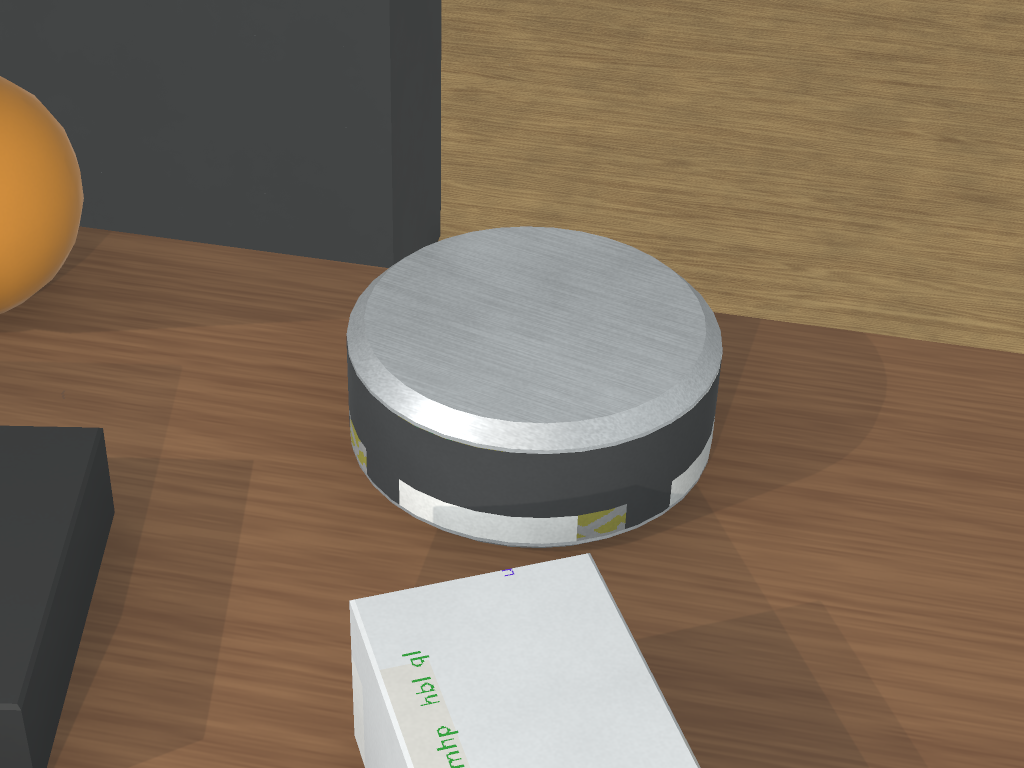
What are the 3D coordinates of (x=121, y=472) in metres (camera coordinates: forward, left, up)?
(0.415, 0.090, -0.020)

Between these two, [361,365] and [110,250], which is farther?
[110,250]

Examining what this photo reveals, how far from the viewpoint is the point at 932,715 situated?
0.361 metres

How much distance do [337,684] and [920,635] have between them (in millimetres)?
122

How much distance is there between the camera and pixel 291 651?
37.1cm

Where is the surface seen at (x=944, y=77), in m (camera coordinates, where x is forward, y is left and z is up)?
(2.217, -0.531, 0.376)

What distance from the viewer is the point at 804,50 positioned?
2.265 meters

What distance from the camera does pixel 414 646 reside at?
32.0 centimetres

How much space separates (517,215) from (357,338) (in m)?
1.542

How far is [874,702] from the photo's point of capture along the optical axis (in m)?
0.364

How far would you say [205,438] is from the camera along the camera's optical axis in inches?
16.74

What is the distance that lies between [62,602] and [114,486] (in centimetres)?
6.0

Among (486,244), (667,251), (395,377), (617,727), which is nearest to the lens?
(617,727)

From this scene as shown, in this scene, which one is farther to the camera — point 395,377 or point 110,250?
point 110,250

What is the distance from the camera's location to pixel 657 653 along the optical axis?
1.224ft

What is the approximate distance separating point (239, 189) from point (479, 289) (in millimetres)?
1290

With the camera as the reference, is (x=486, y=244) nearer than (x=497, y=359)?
No

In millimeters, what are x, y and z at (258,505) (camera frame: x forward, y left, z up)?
(407, 57, -27)

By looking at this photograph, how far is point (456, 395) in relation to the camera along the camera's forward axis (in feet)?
1.258

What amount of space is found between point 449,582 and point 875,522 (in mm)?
119

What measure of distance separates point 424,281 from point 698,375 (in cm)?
6.9

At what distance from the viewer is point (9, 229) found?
0.429 meters

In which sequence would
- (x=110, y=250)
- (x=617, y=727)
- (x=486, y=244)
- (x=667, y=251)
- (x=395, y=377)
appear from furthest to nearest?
(x=667, y=251), (x=110, y=250), (x=486, y=244), (x=395, y=377), (x=617, y=727)
